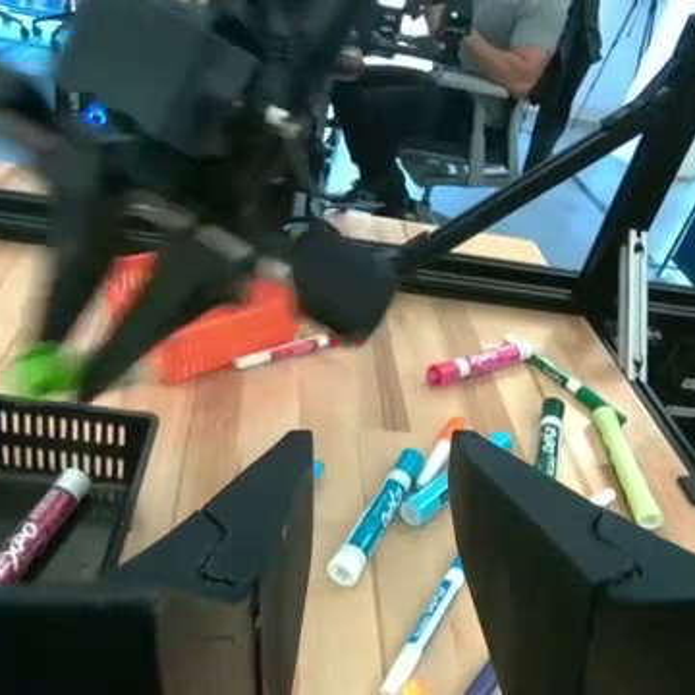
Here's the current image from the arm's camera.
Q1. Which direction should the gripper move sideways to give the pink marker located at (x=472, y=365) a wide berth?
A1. left

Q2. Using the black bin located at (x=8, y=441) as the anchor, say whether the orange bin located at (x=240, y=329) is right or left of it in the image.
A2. right

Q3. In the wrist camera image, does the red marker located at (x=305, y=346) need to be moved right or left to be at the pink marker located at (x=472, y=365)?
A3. right

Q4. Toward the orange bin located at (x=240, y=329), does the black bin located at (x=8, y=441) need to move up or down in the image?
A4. up

